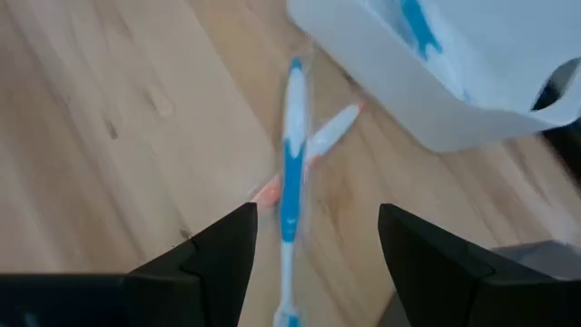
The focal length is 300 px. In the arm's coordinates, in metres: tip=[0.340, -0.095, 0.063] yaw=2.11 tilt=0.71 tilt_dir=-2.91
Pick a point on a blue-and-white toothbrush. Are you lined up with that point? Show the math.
Blue-and-white toothbrush: pixel (295, 96)
Spot straight below the gripper: (278, 230)
Gap right in the image ≈ 0.007 m
Gap up in the image ≈ 0.084 m
Image right, in the arm's axes = (cos(yaw), sin(yaw)) = (cos(2.11), sin(2.11)) = (-0.513, 0.858)
Image up, in the arm's axes = (-sin(yaw), cos(yaw)) = (-0.858, -0.513)
Move = gap right × image right + gap up × image up = 0.007 × (-0.513, 0.858) + 0.084 × (-0.858, -0.513) = (-0.076, -0.037) m
Target = tip + move = (0.340, -0.095) + (-0.076, -0.037) = (0.264, -0.132) m
Distance to move = √((-0.076)² + (-0.037)²) = 0.085 m
Lined up (within 0.02 m)? 0.085 ≥ 0.02, so no
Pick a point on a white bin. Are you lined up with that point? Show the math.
White bin: pixel (509, 39)
Spot straight below the gripper: (278, 230)
Gap right in the image ≈ 0.191 m
Gap up in the image ≈ 0.159 m
Image right, in the arm's axes = (cos(yaw), sin(yaw)) = (cos(2.11), sin(2.11)) = (-0.513, 0.858)
Image up, in the arm's axes = (-sin(yaw), cos(yaw)) = (-0.858, -0.513)
Move = gap right × image right + gap up × image up = 0.191 × (-0.513, 0.858) + 0.159 × (-0.858, -0.513) = (-0.234, 0.082) m
Target = tip + move = (0.340, -0.095) + (-0.234, 0.082) = (0.106, -0.013) m
Distance to move = √((-0.234)² + 0.082²) = 0.248 m
Lined up (within 0.02 m)? 0.248 ≥ 0.02, so no
